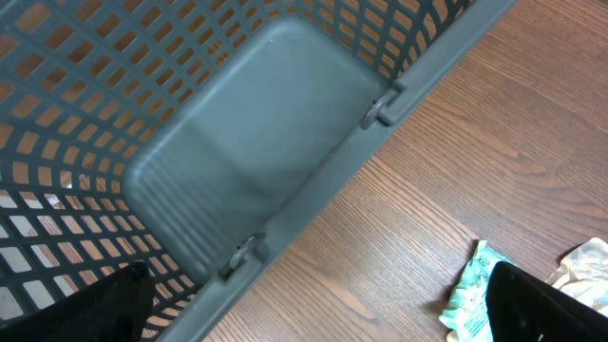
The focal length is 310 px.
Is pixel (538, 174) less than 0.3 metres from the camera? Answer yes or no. no
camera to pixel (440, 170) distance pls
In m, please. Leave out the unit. 0.413
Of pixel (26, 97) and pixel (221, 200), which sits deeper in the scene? pixel (221, 200)
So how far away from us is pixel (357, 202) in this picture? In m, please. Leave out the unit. 0.418
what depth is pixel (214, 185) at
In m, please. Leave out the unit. 0.430
